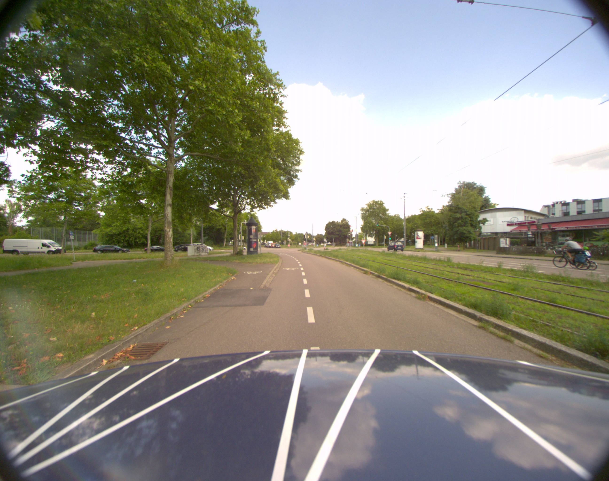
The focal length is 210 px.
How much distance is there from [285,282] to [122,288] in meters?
5.44

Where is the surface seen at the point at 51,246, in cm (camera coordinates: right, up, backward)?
(-4019, -49, -3381)

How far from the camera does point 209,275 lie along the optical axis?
9520 millimetres

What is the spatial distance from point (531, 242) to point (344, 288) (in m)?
36.9

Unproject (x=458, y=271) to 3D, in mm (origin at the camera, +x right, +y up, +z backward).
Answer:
(8249, -1542, -11567)

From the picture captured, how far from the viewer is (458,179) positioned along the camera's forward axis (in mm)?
40900

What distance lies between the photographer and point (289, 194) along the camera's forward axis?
20199 millimetres

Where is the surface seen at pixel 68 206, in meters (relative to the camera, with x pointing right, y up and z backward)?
(-29.66, 4.55, -26.72)

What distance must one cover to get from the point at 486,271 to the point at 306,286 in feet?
31.3

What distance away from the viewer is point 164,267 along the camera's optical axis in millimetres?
10785

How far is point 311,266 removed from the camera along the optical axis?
14.5 meters

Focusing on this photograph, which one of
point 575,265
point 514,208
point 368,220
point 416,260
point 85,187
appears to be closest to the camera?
point 575,265

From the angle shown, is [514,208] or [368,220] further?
[368,220]

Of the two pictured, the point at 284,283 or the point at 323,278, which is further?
the point at 323,278

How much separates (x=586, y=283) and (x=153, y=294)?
14218 mm

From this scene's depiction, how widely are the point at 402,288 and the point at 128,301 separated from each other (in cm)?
781

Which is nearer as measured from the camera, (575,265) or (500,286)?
(500,286)

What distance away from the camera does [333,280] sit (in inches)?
359

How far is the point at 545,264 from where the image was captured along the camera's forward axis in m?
15.4

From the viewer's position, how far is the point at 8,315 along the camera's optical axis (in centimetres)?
432

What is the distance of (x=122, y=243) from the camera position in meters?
50.1

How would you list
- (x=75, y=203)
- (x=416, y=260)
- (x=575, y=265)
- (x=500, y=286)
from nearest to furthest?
(x=500, y=286), (x=575, y=265), (x=416, y=260), (x=75, y=203)

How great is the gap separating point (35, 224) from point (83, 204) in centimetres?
5868
